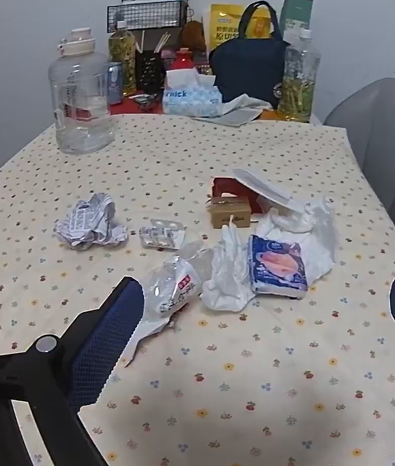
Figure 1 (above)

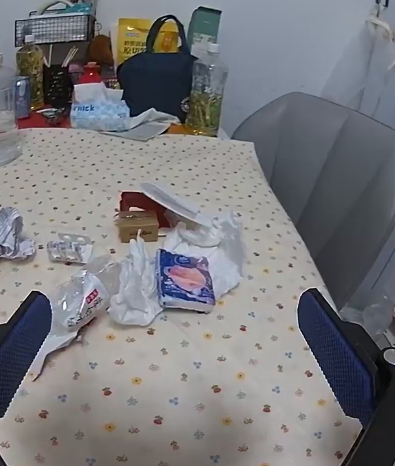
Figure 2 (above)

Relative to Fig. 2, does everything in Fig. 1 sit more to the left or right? Right.
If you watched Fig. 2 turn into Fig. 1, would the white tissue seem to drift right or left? Right.
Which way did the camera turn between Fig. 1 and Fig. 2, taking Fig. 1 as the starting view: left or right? Right.
